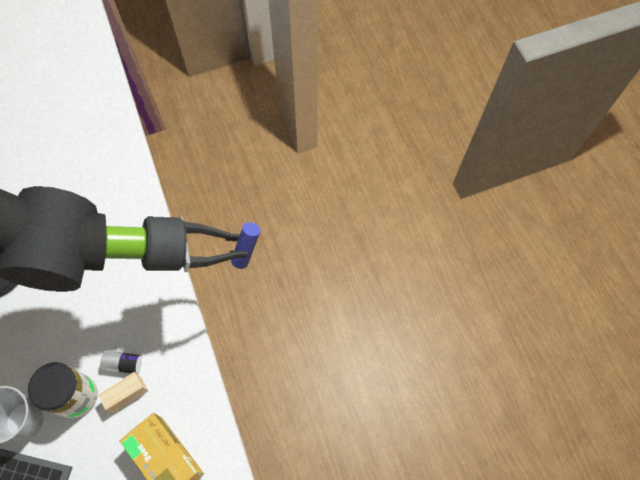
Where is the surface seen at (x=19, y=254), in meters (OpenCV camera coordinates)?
(-0.378, 0.018, 0.795)

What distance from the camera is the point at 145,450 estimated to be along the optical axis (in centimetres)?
97.5

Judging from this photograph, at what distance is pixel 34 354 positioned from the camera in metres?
1.096

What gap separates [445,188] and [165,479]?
156.3 centimetres

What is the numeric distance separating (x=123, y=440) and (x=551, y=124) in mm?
1541

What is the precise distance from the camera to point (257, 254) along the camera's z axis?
2.157m

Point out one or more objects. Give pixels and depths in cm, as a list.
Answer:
- cylinder (246, 244): 94.7 cm
- can (62, 390): 96.4 cm

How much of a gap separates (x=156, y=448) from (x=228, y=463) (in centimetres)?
12.4

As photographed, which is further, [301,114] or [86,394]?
[301,114]

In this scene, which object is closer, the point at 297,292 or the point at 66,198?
the point at 66,198

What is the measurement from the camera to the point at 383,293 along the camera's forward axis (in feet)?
6.909

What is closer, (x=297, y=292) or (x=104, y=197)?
(x=104, y=197)

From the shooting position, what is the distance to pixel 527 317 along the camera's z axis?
207.7cm

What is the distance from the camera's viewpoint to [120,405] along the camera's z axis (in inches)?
41.21

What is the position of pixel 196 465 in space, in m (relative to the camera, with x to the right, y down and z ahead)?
(-0.196, 0.358, 1.003)

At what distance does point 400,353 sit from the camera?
79.93 inches

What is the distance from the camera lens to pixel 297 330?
2058 millimetres

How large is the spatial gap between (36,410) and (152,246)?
37.8 centimetres
